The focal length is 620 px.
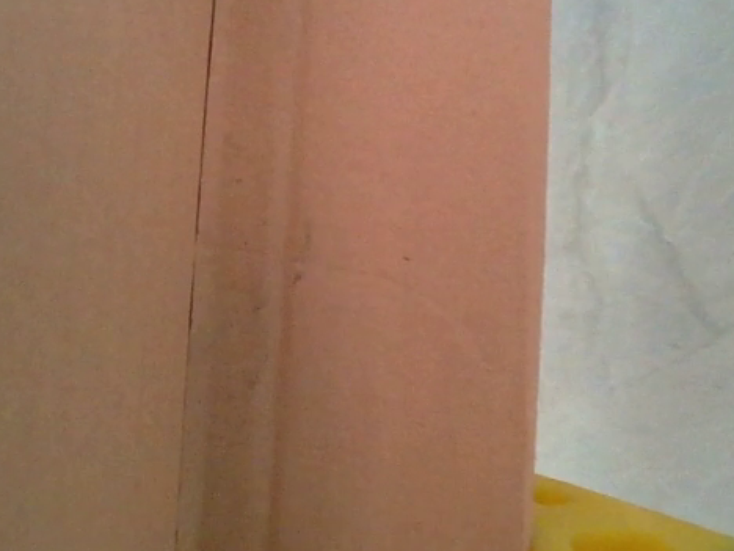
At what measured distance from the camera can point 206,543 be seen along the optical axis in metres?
0.06

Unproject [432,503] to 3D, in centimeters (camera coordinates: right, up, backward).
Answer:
(0.7, -2.3, -6.4)

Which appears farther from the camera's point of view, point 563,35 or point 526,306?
point 563,35

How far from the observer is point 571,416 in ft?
0.78

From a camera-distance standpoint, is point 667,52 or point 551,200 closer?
point 667,52

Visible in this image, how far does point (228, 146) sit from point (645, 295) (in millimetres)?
199

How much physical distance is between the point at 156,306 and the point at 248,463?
0.060 feet

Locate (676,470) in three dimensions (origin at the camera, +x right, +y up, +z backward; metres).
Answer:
(0.099, -0.062, -0.200)

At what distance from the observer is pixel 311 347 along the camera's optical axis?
0.208ft

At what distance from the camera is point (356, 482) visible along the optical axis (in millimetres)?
63

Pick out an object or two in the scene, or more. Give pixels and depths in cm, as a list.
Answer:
- card (322, 284): 6.4 cm

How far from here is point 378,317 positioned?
0.06m

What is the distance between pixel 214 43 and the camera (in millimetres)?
65

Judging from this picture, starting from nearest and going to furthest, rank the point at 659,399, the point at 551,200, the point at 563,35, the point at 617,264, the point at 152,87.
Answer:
the point at 152,87 → the point at 659,399 → the point at 617,264 → the point at 551,200 → the point at 563,35

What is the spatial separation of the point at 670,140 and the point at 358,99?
0.21 meters

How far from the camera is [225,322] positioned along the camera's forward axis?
63mm

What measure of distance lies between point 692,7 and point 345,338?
0.808 ft

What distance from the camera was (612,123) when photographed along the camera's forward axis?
0.847 feet
